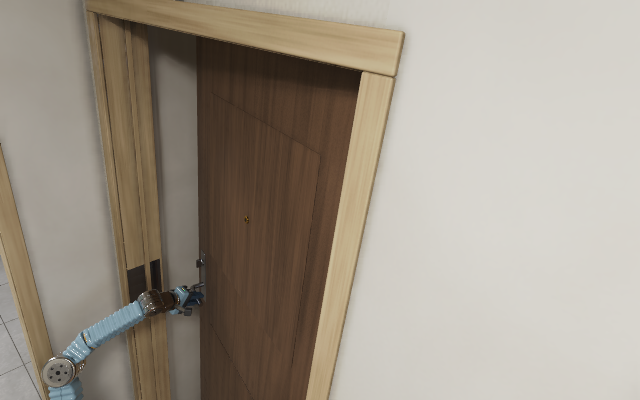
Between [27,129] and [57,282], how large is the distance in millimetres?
532

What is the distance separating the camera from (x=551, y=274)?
1.324 feet

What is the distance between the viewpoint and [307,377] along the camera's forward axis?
921 millimetres

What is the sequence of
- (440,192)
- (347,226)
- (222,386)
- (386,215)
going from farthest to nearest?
(222,386) → (347,226) → (386,215) → (440,192)

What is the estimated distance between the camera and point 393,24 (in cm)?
45.1

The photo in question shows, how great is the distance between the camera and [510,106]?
1.277 ft

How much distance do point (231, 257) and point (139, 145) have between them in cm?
46.2

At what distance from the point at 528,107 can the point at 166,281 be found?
5.169ft

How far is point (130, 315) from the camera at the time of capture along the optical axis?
1.215 meters

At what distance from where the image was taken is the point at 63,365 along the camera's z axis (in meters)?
1.149

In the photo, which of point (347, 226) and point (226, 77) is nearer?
point (347, 226)

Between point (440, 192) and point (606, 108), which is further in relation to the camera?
point (440, 192)

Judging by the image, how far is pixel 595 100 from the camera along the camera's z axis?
34.2 centimetres

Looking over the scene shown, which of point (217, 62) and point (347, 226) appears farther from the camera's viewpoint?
point (217, 62)

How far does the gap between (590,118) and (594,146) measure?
0.027 meters

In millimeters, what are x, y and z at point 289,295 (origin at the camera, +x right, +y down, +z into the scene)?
(-77, 240, 924)

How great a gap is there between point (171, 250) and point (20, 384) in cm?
149.3

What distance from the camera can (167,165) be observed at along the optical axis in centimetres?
139.7

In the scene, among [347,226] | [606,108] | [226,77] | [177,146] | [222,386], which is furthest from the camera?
[222,386]

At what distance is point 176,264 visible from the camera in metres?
1.609

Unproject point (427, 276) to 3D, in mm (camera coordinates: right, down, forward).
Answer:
(148, 106, 508)

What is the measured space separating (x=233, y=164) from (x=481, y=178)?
0.793 metres

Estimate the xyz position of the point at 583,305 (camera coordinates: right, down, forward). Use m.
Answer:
(0.280, 0.112, 0.391)
